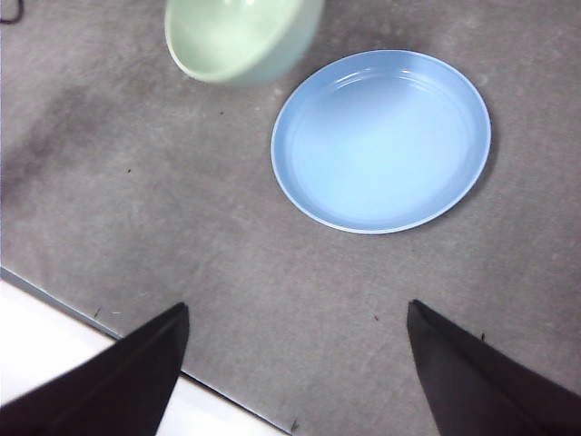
Relative to the gripper's fingertips, the green bowl @ [222, 41] is positioned 7.2 cm to the left, 8.6 cm up and 32.4 cm forward.
Right now, the blue plate @ [379, 145] is 30.4 cm from the gripper tips.
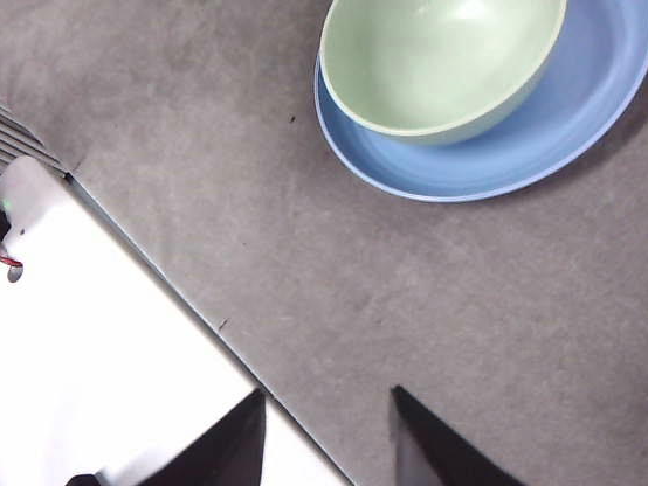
Relative to the gripper's fingertips, the bowl @ [421, 70] is positioned 6.4 cm to the right, 7.4 cm up and 27.5 cm forward.
Right now, the blue plate @ [602, 53] is 28.9 cm from the gripper tips.
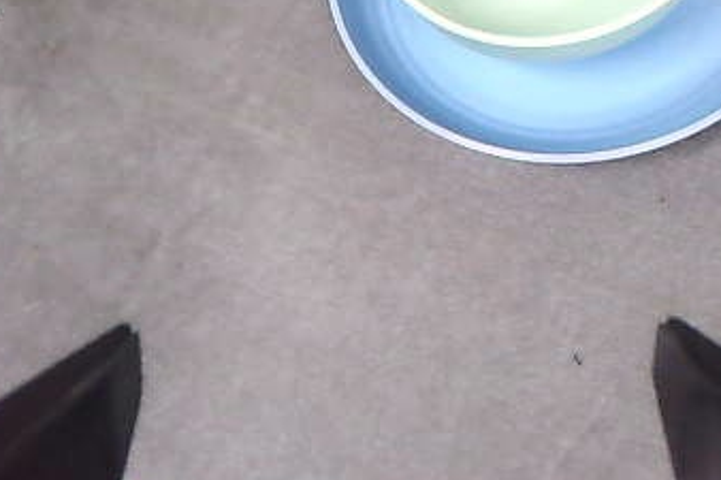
Right now, the blue plate @ [643, 94] is 26.8 cm from the gripper tips.
